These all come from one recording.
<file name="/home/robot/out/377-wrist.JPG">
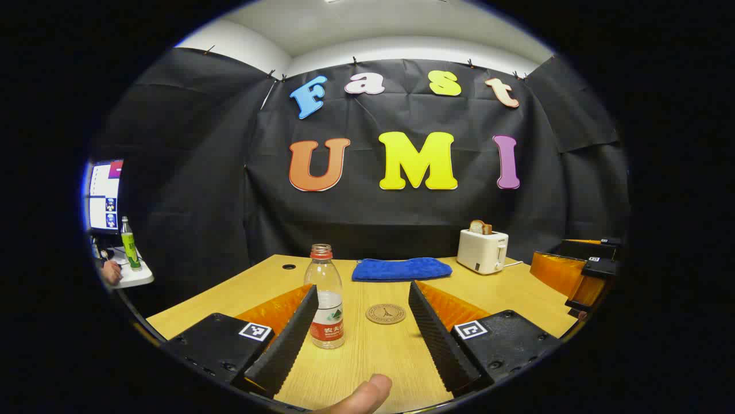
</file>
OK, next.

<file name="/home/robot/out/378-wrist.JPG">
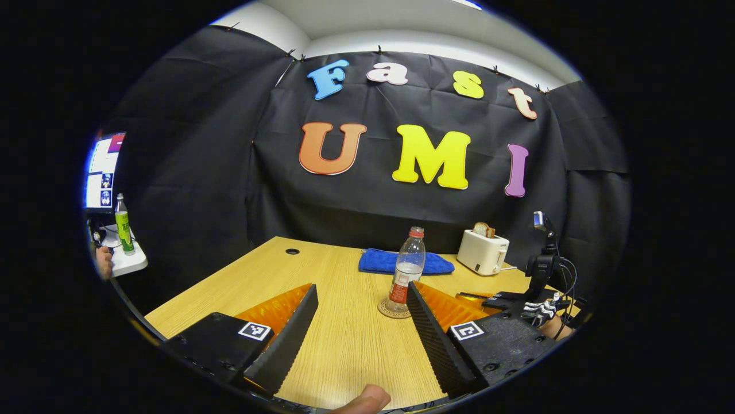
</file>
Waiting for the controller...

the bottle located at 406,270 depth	31.3 cm
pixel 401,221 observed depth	70.5 cm
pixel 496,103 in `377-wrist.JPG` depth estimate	68.7 cm
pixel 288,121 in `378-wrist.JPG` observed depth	69.6 cm
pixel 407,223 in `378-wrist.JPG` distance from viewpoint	70.6 cm
